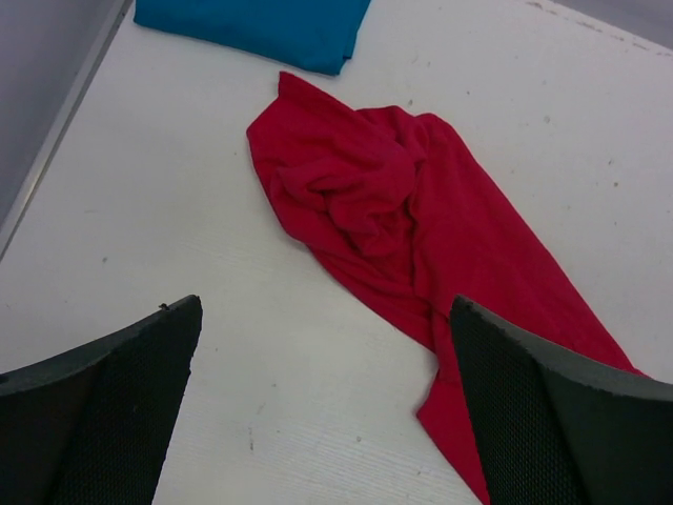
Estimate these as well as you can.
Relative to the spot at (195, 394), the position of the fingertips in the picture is higher.
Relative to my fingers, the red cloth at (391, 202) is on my right.
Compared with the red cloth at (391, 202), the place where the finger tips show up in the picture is lower.
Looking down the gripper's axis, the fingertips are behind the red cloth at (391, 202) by 0.187 m.
